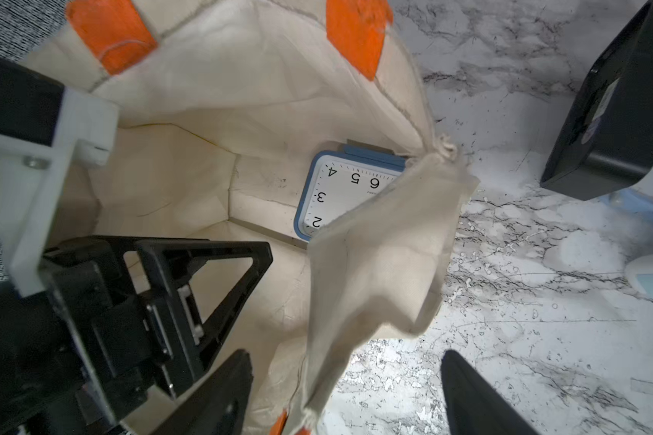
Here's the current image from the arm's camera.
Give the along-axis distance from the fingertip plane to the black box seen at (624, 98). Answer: 16.5 centimetres
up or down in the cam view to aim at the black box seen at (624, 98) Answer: up
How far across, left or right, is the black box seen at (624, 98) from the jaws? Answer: 22.2 centimetres to the right
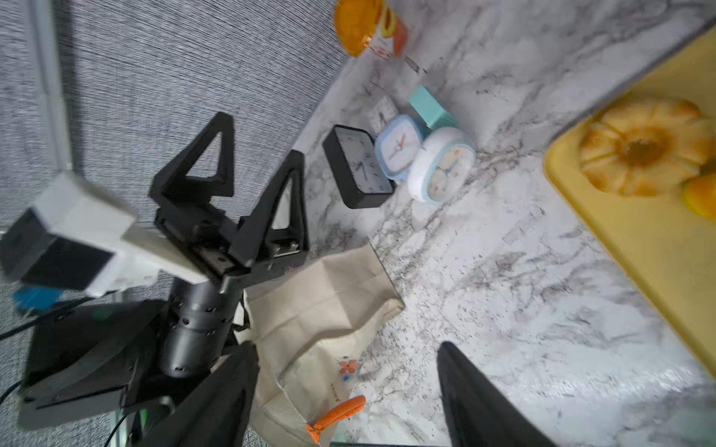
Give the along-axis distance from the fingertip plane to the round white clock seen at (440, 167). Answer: 27.9 centimetres
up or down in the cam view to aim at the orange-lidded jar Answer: up
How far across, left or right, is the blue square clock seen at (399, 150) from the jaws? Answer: 8.3 centimetres to the right
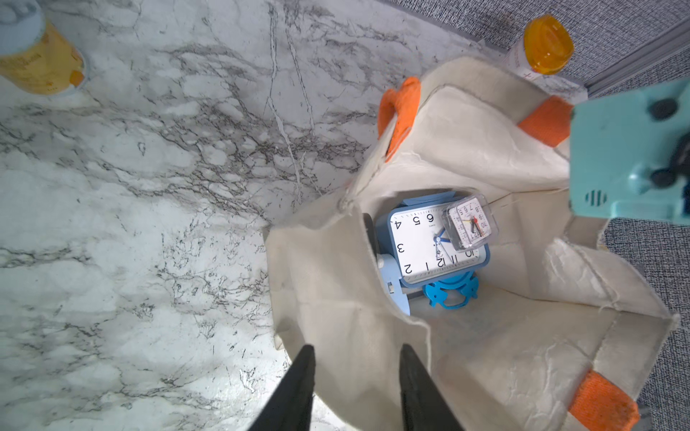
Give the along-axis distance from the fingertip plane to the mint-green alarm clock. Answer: 5.8 centimetres
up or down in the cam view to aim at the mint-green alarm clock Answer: up
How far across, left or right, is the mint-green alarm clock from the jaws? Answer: 13.5 centimetres to the right
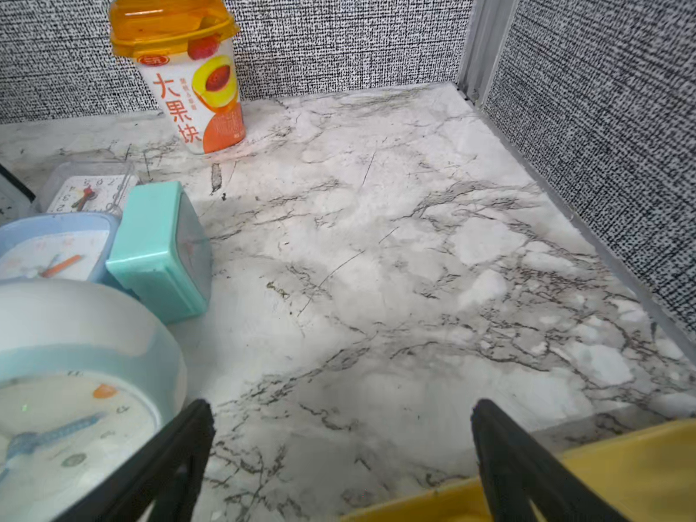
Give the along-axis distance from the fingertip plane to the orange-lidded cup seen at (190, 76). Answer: 21.7 centimetres
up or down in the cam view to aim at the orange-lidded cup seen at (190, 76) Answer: up
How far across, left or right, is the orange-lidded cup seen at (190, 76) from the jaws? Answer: 13.1 centimetres to the left
